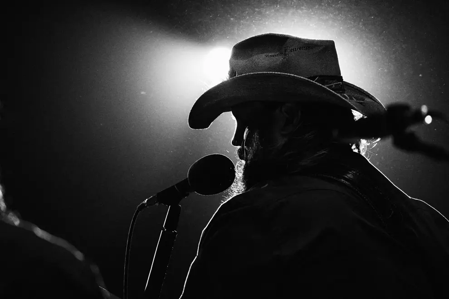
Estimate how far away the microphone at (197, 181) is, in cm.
941.0
